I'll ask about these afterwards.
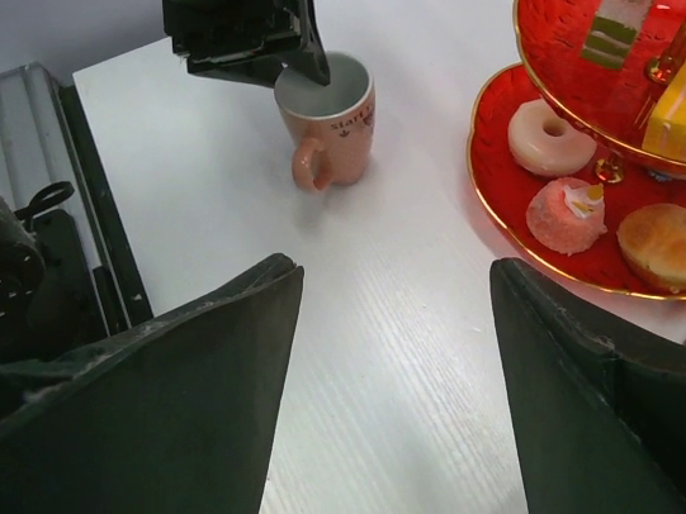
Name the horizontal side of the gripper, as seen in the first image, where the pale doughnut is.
right
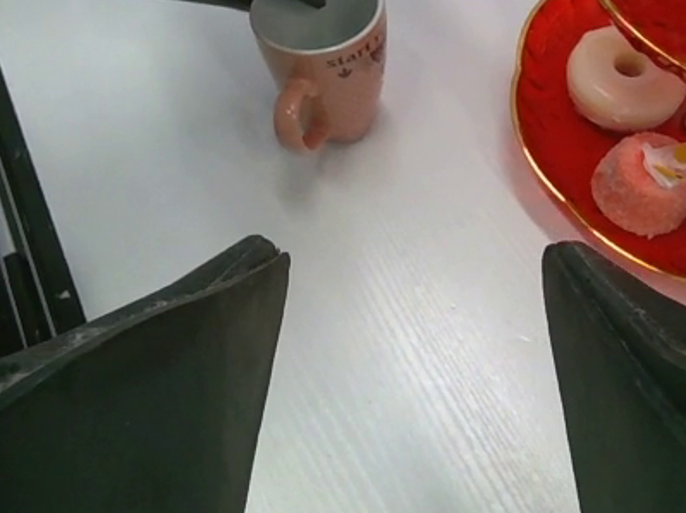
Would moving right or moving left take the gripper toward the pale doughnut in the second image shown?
right
